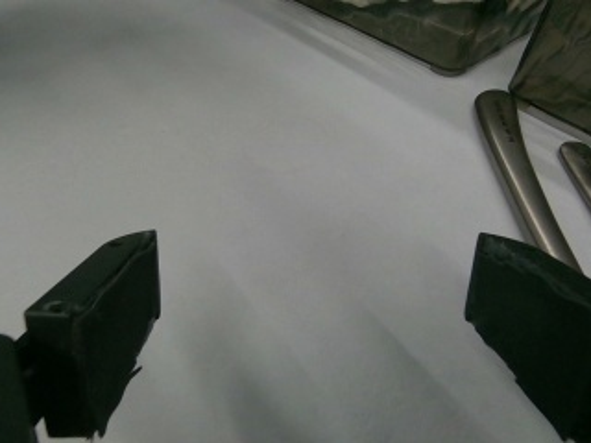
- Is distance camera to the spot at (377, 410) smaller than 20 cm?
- Yes.
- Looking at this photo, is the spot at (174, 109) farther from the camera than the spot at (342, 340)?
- Yes.
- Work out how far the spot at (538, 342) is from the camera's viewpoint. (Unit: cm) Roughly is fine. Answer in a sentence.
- Measured from the camera, the spot at (538, 342) is 7 cm away.
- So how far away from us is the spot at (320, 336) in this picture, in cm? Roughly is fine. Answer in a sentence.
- The distance between the camera and the spot at (320, 336) comes out to 12 cm.
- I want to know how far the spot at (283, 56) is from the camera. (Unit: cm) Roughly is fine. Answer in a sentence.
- In camera coordinates, the spot at (283, 56) has a depth of 22 cm.
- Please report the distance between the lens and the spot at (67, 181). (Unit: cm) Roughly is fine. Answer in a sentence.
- The z-distance from the camera to the spot at (67, 181) is 17 cm.
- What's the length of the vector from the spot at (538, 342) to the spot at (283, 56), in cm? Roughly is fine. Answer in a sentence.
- The straight-line distance between the spot at (538, 342) and the spot at (283, 56) is 20 cm.
